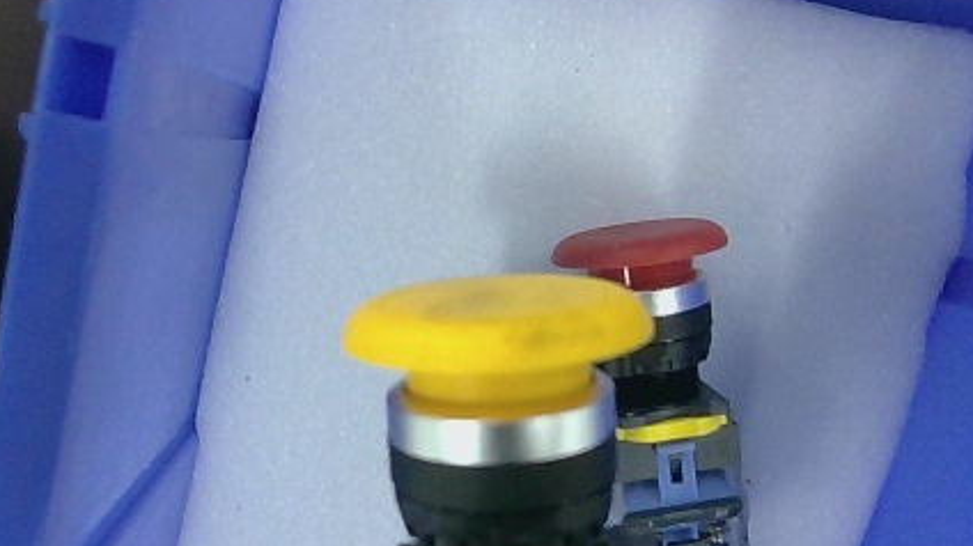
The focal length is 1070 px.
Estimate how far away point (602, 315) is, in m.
0.15
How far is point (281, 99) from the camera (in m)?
0.25
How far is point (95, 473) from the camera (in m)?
0.18
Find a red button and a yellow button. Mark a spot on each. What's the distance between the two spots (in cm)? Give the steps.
Red button: pixel (639, 253), depth ≈ 22.7 cm
Yellow button: pixel (494, 345), depth ≈ 14.0 cm
Difference across the image ≈ 4.0 cm
Depth difference = 22.7 − 14.0 = 8.7 cm
Total distance = √(difference across the image² + depth difference²) = √(4.0² + 8.7²) = 9.6 cm
